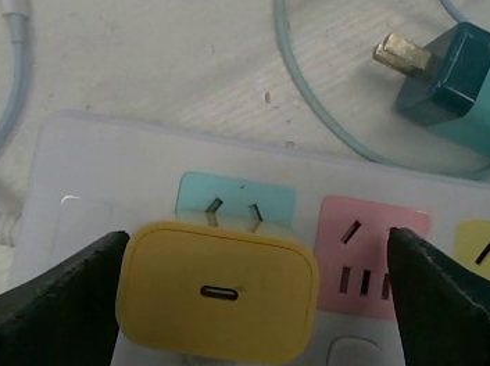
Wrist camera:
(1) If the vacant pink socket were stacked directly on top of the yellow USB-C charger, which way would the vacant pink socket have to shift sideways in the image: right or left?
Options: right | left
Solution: left
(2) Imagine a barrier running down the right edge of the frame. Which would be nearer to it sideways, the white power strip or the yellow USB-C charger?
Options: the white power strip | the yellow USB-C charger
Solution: the yellow USB-C charger
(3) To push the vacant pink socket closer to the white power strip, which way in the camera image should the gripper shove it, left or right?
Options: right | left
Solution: left
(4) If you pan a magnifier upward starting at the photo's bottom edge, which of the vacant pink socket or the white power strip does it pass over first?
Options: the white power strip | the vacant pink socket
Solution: the vacant pink socket
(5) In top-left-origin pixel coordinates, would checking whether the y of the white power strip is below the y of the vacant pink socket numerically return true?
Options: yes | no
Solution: yes
